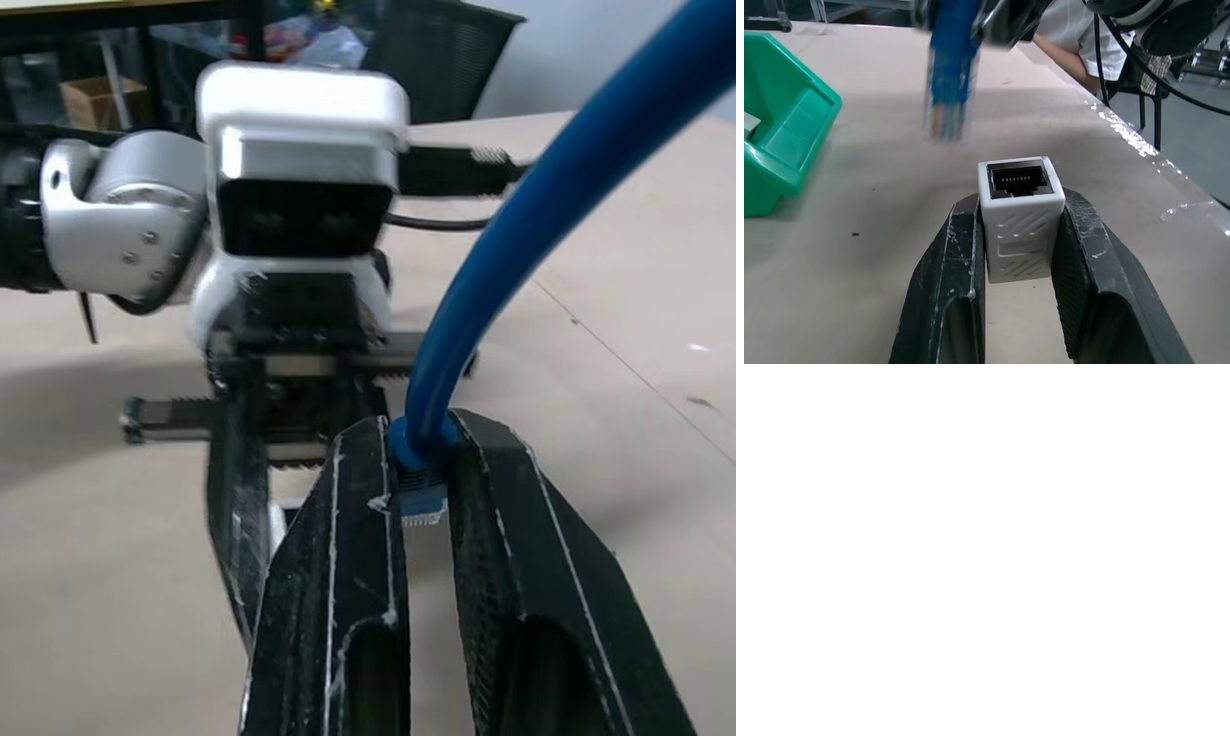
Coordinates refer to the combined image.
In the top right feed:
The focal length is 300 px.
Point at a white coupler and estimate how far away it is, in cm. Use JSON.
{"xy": [1019, 217], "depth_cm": 7.7}
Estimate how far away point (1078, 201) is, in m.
0.08
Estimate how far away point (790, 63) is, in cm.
21.6
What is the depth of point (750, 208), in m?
0.17
